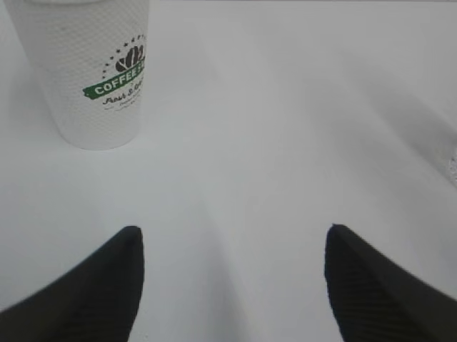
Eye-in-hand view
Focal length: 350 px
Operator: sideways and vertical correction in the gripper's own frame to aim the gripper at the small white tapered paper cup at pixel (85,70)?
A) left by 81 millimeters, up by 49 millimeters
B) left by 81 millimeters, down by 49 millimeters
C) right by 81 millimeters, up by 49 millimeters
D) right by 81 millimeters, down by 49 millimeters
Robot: A
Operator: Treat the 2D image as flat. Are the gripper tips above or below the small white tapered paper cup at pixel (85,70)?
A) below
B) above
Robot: A
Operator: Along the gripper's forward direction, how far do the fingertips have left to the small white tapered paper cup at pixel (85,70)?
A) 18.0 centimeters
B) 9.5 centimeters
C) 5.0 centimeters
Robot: B
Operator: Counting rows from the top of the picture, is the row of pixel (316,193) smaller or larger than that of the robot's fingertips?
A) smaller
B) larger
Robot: A
